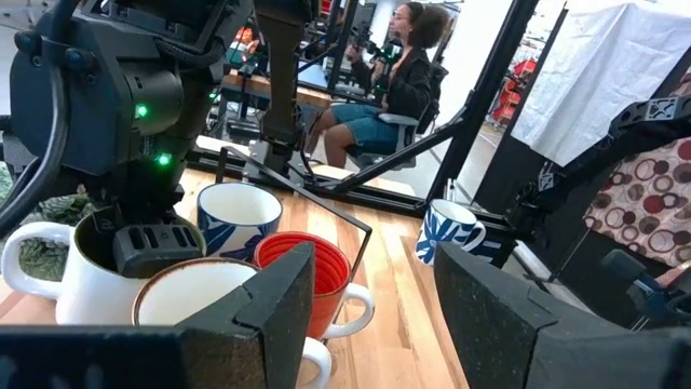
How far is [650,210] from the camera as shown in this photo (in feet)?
5.820

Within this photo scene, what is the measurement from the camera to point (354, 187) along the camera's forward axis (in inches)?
29.51

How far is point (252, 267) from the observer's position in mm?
265

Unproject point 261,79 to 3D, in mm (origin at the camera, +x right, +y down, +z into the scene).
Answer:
(-415, -568, 1682)

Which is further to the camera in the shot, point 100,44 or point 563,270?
point 563,270

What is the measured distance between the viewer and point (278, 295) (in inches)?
2.73

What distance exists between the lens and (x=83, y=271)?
23.8 centimetres

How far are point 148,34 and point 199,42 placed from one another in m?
0.029

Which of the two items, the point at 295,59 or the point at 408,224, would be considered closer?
the point at 295,59

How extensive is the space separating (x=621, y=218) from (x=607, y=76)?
84.7 centimetres

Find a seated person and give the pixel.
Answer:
[394, 80]

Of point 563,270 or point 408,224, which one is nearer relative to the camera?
point 408,224

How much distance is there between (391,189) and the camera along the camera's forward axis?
0.858m

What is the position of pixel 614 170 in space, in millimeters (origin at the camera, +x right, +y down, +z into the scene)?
(1535, -156, 1987)

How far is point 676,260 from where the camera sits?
164.9 cm

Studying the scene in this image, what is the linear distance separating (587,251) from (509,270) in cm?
50.5

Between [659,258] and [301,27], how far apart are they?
82.79 inches

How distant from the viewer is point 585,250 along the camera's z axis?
2134 millimetres
